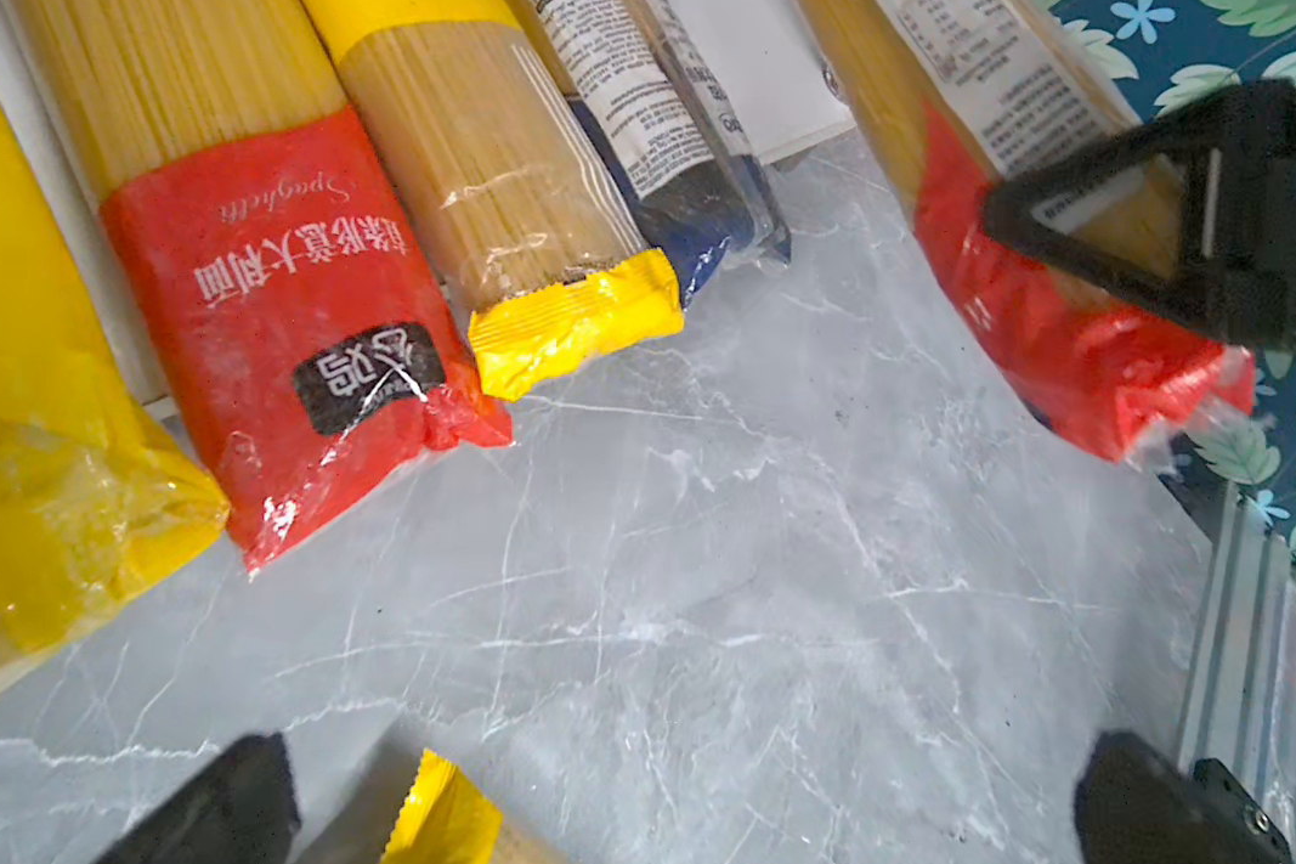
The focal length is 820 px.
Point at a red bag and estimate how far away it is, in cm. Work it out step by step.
Position in the image: (182, 23)
Opposite edges: (58, 121), (302, 4)
Size in pixels = √((302 - 58)² + (121 - 4)²) = 271 px
Physical size ≈ 7.6 cm
Distance from the camera = focal length × physical size / size in pixels = 820 × 7.6 / 271 = 23.0 cm
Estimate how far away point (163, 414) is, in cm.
21.9
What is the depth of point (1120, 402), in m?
0.247
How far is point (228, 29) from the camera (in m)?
0.244
